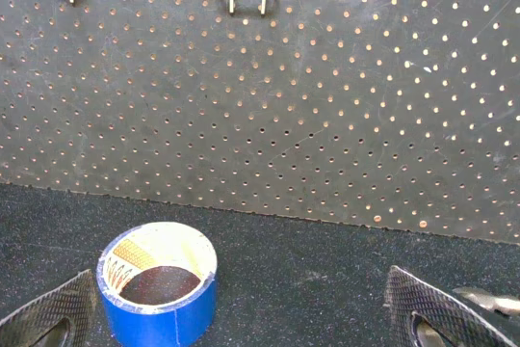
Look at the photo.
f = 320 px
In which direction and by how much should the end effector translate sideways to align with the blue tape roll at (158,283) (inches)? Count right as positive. -3.0
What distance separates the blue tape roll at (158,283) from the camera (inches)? 11.1
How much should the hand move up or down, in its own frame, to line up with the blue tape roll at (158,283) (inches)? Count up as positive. -5.7
